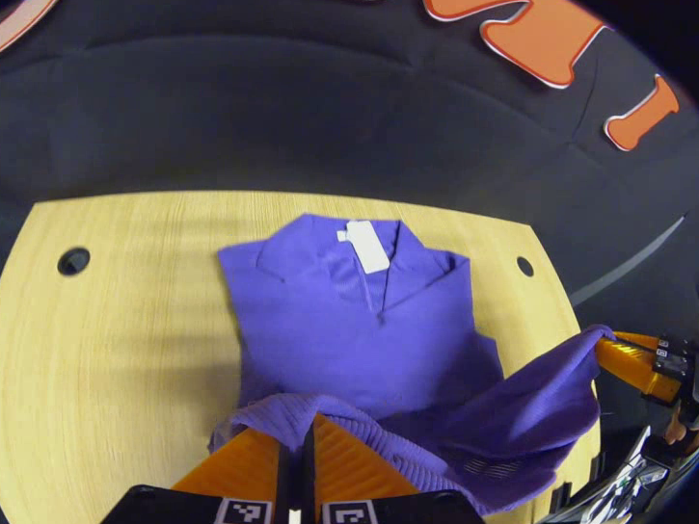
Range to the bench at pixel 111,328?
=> About 28.4 centimeters.
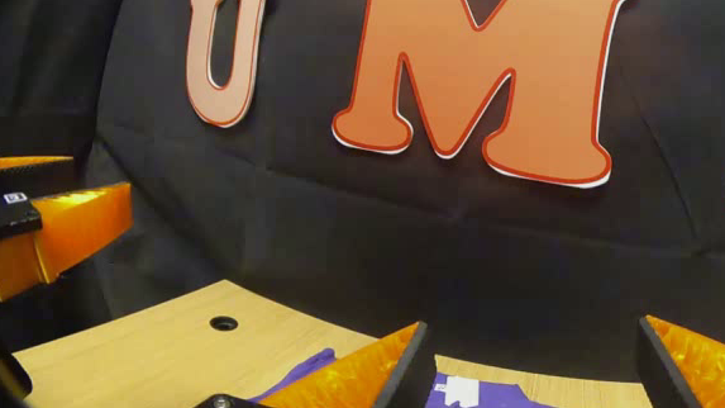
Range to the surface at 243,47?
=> About 24.3 centimeters.
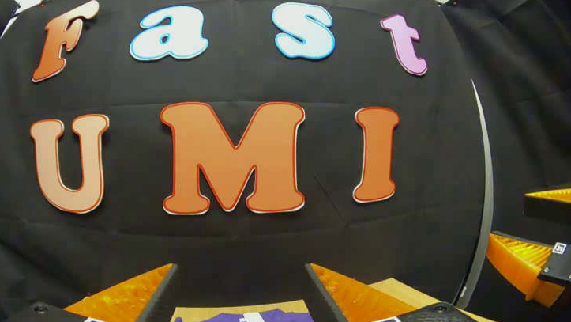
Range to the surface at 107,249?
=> About 57.0 centimeters.
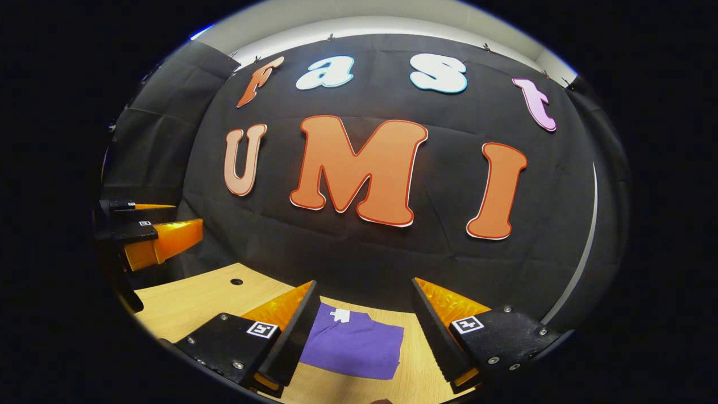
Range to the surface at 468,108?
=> About 15.7 centimeters.
